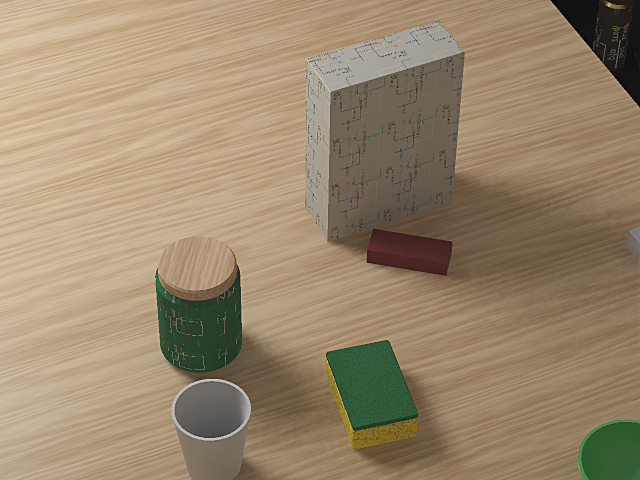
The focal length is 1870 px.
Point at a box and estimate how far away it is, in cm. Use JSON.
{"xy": [382, 129], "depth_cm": 202.4}
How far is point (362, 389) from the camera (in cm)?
191.1
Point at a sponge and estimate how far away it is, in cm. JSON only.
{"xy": [371, 394], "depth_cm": 190.7}
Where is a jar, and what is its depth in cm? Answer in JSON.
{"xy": [199, 304], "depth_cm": 189.3}
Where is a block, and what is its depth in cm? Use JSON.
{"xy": [409, 252], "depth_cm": 207.1}
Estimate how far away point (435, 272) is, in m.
2.075
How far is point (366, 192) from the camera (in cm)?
208.2
